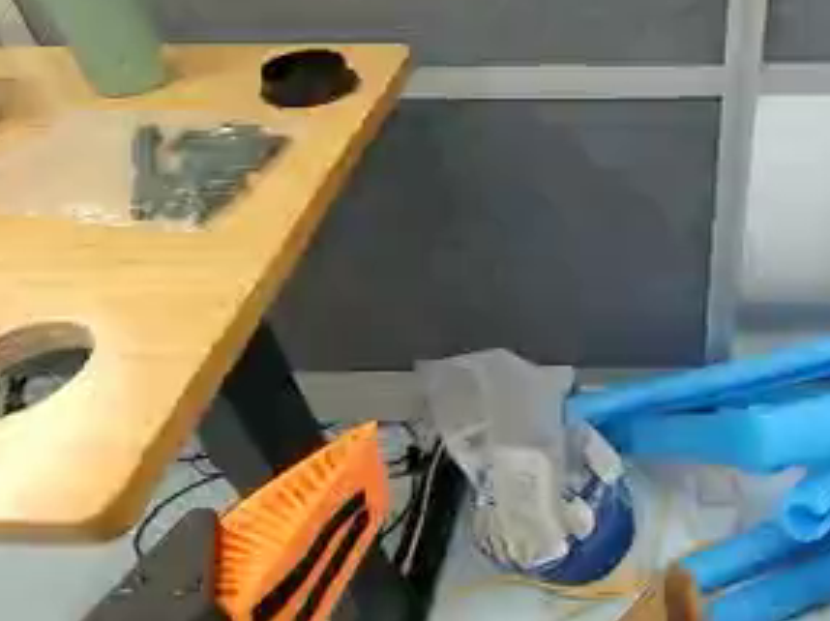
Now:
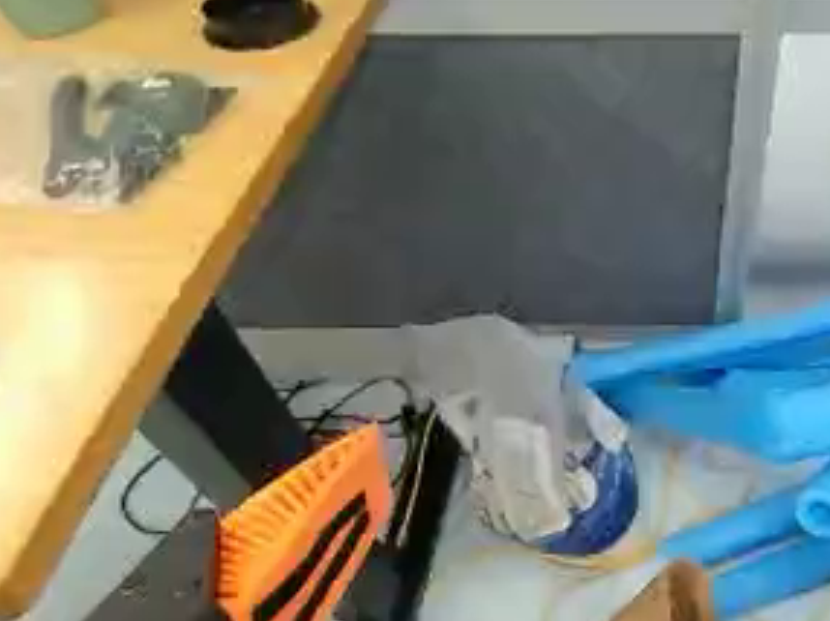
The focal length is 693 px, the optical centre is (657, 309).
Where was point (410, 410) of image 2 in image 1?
[415, 451]
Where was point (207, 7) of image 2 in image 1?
[264, 71]
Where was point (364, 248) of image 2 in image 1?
[379, 292]
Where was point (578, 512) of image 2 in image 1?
[576, 540]
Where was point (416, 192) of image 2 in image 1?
[430, 239]
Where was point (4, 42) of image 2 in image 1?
[84, 99]
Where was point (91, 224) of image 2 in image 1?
[173, 240]
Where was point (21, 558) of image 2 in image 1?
[126, 489]
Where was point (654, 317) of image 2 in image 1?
[648, 358]
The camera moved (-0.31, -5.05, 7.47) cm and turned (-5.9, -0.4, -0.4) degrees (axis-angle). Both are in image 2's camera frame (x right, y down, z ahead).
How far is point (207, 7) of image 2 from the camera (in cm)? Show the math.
In image 1: (264, 71)
Lens distortion: small
Corrected for the turn = (264, 71) rotated by (5.9, 0.4, 0.4) degrees = (256, -14)
Parallax in x = 256 - 207 = 49 px
Pixels from centre = 256 - 657 = -401 px
Depth = (focal length · move right - pixels from centre · move ahead) / parallax = (693 · (-0.31) - (-401) · 7.47) / 49 = (-214.83 - (-2995.47)) / 49 = 2780.64 / 49 = 56.7 cm
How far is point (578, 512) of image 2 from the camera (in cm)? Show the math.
In image 1: (576, 540)
Lens distortion: small
Corrected for the turn = (576, 540) rotated by (5.9, 0.4, 0.4) degrees = (582, 462)
Parallax in y = 462 - 512 = -50 px
Pixels from centre = 462 - 309 = 153 px
Depth = (focal length · move down - pixels from centre · move ahead) / parallax = (693 · (-5.05) - 153 · 7.47) / (-50) = (-3499.65 - 1142.91) / (-50) = -4642.56 / (-50) = 92.9 cm
